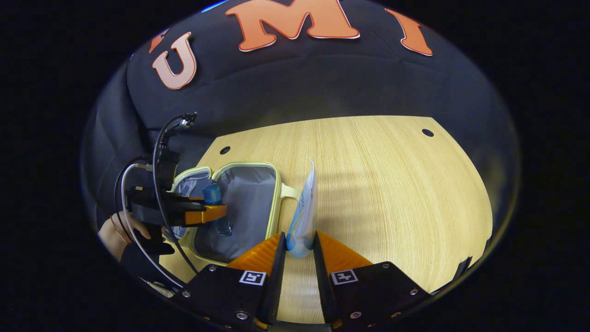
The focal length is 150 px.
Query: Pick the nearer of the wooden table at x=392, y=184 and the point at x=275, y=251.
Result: The point at x=275, y=251.
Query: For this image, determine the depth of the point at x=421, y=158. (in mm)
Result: 340 millimeters.
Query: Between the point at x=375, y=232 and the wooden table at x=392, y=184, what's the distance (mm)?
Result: 146 millimeters.
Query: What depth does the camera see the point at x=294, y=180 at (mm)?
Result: 403 millimeters.
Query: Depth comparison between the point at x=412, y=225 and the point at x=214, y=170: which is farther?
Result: The point at x=214, y=170.
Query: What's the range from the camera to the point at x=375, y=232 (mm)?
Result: 258 millimeters.
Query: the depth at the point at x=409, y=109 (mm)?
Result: 434 millimeters.
